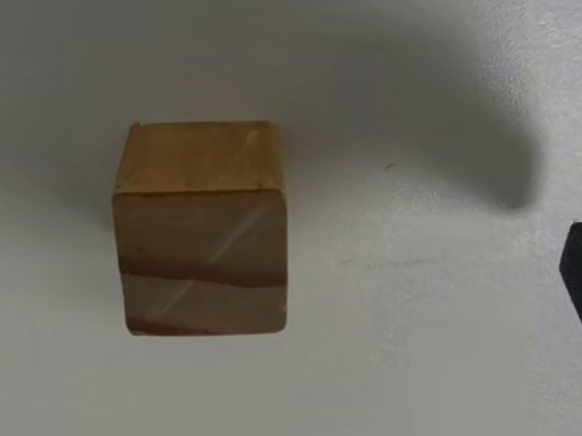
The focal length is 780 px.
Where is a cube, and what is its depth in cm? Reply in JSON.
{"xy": [201, 228], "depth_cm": 11.3}
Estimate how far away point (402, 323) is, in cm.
15.6
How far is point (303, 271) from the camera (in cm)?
15.0
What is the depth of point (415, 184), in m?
0.139
